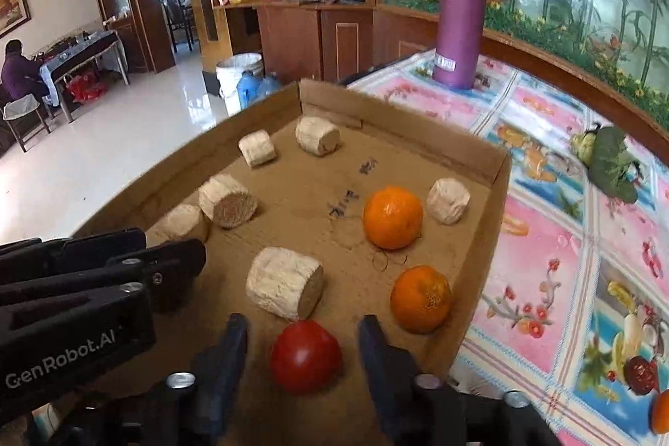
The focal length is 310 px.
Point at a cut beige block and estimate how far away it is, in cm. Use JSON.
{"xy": [285, 281], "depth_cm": 13.3}
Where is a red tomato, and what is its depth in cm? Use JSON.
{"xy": [304, 358], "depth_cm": 11.3}
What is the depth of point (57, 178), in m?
1.71
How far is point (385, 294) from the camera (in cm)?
16.0
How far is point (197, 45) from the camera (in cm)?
345.5
